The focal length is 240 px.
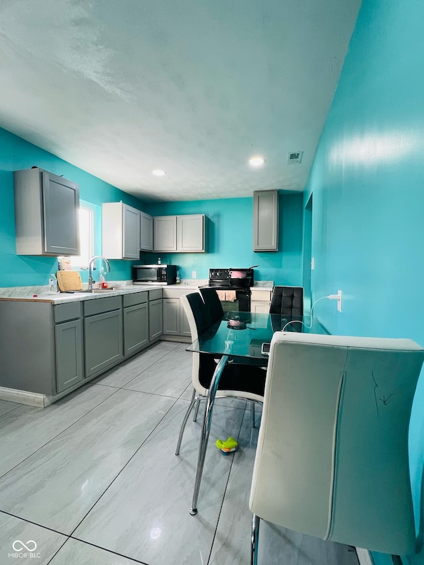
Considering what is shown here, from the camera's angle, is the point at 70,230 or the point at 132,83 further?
the point at 70,230

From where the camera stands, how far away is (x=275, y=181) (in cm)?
347

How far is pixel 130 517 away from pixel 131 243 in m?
3.25

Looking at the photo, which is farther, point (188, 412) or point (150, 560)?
point (188, 412)

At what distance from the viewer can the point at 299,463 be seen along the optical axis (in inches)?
24.7

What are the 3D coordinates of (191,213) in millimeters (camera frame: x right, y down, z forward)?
(-392, -1295, 4430)

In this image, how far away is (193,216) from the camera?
4.12m

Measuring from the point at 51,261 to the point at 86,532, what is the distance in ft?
8.08

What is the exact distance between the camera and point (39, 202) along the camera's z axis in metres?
2.26

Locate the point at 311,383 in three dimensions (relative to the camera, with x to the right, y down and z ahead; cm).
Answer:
(24, 24, 57)

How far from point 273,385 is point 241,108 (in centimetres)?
211

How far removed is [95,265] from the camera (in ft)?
11.1

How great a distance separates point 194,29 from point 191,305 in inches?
61.3

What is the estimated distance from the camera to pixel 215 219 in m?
4.33

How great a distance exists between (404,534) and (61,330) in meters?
2.36

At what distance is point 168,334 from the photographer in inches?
155

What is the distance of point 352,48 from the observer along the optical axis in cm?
127

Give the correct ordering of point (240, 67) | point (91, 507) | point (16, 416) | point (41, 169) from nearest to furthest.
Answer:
point (91, 507)
point (240, 67)
point (16, 416)
point (41, 169)

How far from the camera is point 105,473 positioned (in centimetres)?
135

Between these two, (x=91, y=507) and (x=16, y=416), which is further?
(x=16, y=416)

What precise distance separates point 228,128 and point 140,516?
278cm

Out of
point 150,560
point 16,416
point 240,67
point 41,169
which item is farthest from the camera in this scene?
point 41,169

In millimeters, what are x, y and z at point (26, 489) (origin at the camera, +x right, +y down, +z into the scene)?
(-990, 1101, 1255)
